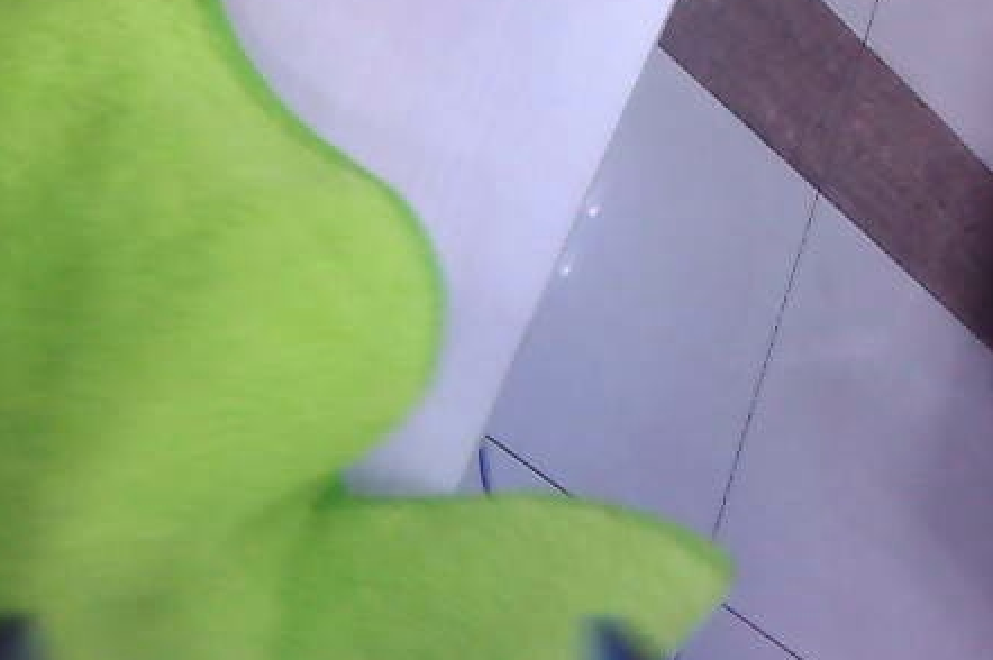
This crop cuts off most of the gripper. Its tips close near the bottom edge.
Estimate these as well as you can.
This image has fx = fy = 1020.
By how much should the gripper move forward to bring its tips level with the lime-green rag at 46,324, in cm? 7.4 centimeters
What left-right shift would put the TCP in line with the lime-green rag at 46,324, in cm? left by 5.1 centimeters
